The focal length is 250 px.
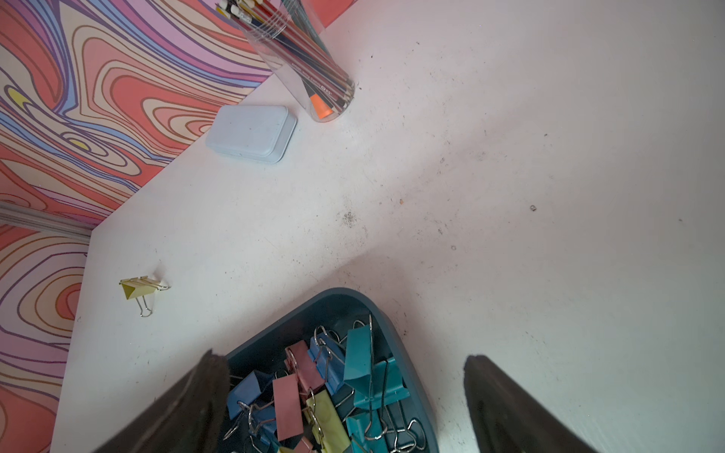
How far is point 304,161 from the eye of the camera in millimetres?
404

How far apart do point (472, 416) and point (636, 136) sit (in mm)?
287

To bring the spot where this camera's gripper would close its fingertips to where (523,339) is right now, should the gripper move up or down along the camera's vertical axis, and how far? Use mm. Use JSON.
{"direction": "down", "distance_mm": 40}

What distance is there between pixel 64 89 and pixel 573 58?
804 millimetres

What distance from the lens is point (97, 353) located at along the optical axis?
19.42 inches

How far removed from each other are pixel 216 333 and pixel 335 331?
0.203 m

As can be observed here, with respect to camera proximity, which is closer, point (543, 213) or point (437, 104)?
point (543, 213)

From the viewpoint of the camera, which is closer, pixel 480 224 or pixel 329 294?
pixel 329 294

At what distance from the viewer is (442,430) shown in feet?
0.730

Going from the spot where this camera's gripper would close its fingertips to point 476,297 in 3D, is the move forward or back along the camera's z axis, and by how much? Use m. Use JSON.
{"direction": "forward", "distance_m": 0.147}

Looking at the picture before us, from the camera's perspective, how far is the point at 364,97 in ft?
1.279

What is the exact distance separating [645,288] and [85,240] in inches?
43.10

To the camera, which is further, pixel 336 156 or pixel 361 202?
pixel 336 156

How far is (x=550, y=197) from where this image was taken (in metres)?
0.241

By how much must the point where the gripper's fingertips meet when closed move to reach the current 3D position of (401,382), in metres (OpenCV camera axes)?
(0.045, 0.081, 0.133)

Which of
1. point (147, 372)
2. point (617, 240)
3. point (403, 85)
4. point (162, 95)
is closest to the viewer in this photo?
point (617, 240)

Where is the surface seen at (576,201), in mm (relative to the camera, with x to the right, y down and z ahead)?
(206, -21, 231)

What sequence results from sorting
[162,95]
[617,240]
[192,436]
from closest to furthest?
[192,436] < [617,240] < [162,95]

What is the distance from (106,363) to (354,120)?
0.607m

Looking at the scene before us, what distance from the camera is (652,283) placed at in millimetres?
194

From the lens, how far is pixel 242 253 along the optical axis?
1.317 ft

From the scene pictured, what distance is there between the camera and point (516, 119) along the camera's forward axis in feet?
0.913

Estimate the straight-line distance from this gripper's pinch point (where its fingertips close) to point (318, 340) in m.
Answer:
0.194

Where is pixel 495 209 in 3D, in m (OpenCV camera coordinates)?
(0.148, -0.016, 0.259)

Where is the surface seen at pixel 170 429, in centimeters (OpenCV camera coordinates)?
(-4.6, 4.9, 6.5)

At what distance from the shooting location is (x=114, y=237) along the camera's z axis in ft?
2.025

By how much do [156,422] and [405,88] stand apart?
396 millimetres
